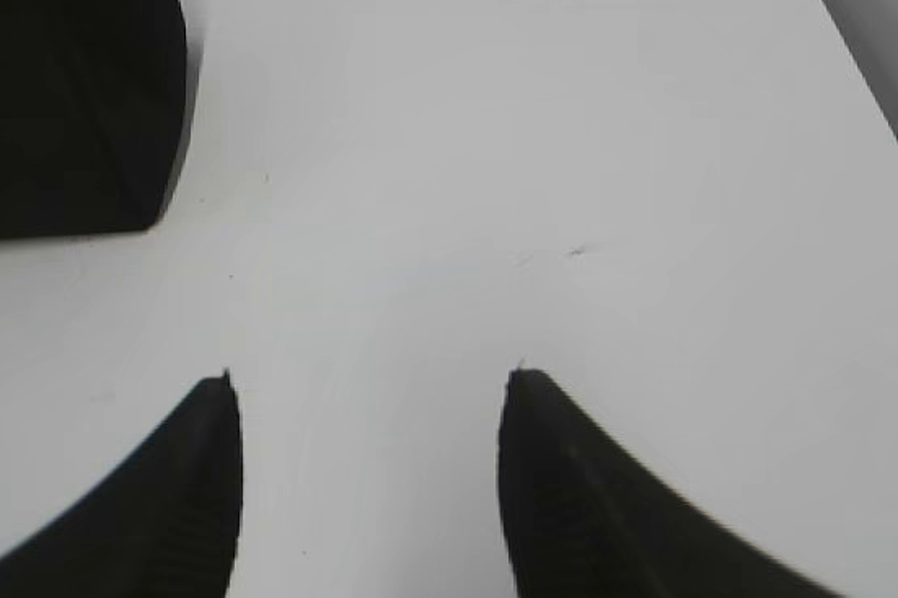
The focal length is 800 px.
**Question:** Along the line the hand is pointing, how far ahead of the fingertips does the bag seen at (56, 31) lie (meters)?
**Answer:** ~0.248 meters

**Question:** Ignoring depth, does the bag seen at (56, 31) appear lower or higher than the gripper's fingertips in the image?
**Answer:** higher

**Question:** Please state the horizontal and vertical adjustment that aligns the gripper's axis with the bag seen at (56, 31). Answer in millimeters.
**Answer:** 126 millimeters to the left and 26 millimeters up

